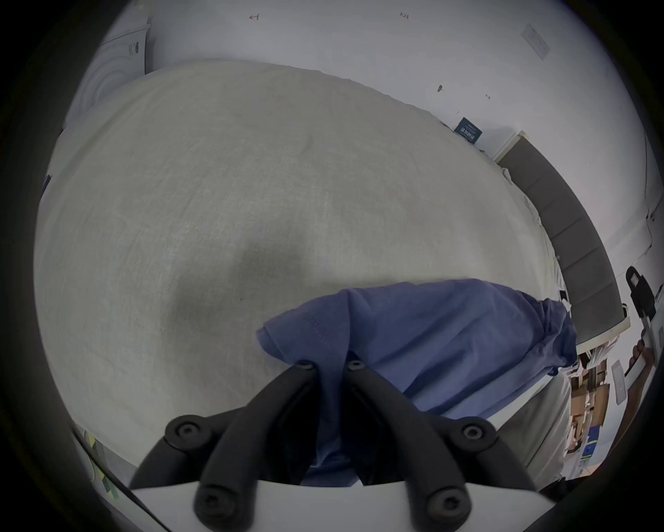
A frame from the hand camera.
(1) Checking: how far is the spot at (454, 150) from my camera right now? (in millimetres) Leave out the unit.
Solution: 468
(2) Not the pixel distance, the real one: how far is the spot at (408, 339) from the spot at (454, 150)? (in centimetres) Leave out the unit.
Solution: 62.5
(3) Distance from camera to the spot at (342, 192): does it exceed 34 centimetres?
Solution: No.
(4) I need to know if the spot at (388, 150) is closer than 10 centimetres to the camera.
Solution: No.
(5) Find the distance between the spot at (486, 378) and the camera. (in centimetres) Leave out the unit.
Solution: 14.1
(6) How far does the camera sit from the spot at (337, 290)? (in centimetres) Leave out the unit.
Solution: 14.3
